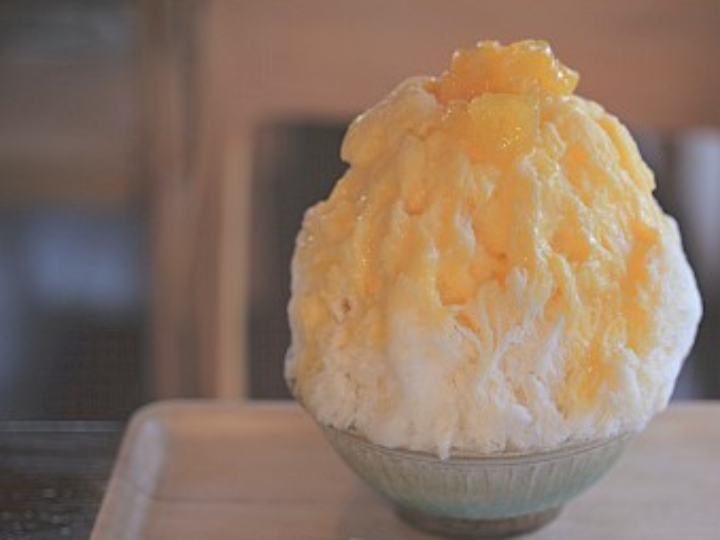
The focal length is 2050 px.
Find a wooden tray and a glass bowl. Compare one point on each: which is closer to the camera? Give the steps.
Wooden tray: pixel (292, 485), depth ≈ 82.1 cm
Glass bowl: pixel (478, 483), depth ≈ 74.0 cm
Compare the depths: 74.0 < 82.1
Closer to the camera: glass bowl
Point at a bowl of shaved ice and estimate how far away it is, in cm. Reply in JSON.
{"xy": [489, 296], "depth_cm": 71.6}
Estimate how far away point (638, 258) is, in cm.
74.0
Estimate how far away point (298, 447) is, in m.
0.849
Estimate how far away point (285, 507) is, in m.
0.806
